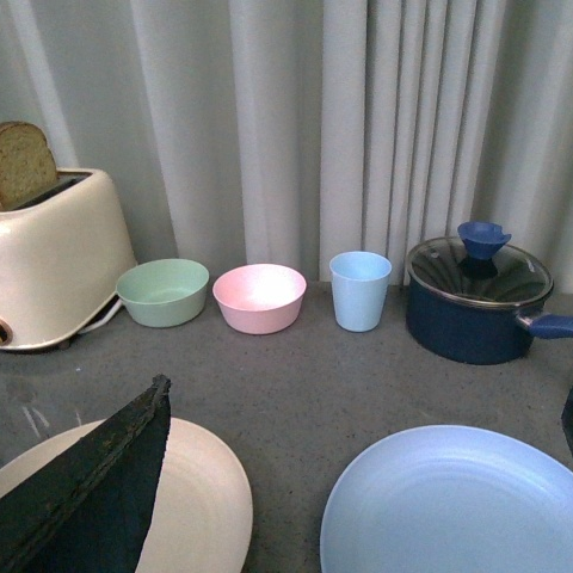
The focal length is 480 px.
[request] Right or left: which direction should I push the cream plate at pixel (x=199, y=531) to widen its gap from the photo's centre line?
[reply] Left.
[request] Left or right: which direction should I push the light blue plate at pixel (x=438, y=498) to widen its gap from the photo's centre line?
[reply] Right.
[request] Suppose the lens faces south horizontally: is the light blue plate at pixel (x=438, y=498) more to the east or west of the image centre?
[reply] West.
